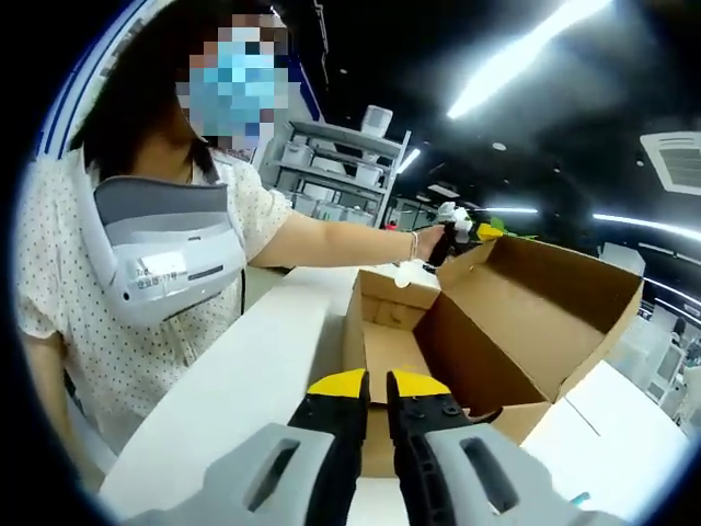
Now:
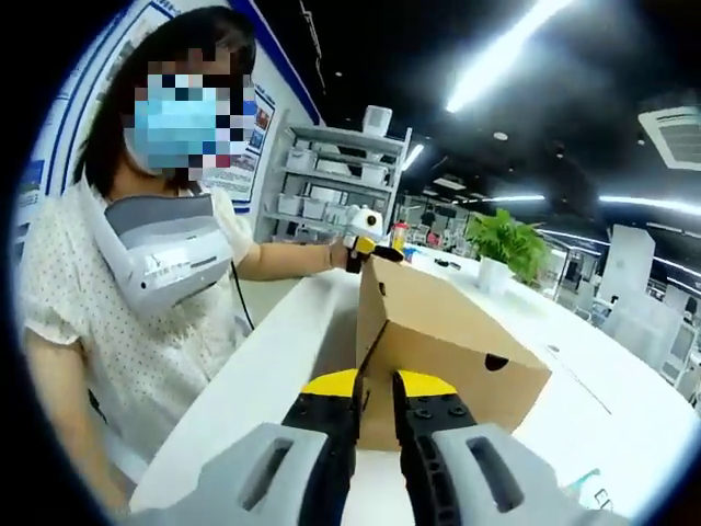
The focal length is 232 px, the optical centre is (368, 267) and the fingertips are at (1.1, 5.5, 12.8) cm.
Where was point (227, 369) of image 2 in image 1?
[203, 362]
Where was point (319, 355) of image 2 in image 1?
[313, 361]
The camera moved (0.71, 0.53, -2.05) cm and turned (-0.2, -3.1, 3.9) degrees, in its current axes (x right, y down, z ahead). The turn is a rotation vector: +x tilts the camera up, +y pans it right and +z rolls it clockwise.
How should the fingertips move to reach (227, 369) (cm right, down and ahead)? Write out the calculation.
Same point in image 1: (203, 362)
Lens distortion: too large to triangulate
Estimated depth: about 19.2 cm
Right of the camera: about -14.9 cm
Down from the camera: about 10.8 cm
From the fingertips = (right, down, depth) - fingertips = (-14.9, 10.8, 19.2) - (1.1, 5.5, 12.8) = (-16.0, 5.3, 6.4) cm
Between the fingers? no
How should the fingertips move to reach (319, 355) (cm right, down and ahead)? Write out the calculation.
Same point in image 1: (313, 361)
Lens distortion: too large to triangulate
Estimated depth: about 27.1 cm
Right of the camera: about -6.2 cm
Down from the camera: about 11.1 cm
From the fingertips = (right, down, depth) - fingertips = (-6.2, 11.1, 27.1) - (1.1, 5.5, 12.8) = (-7.3, 5.6, 14.3) cm
Between the fingers? no
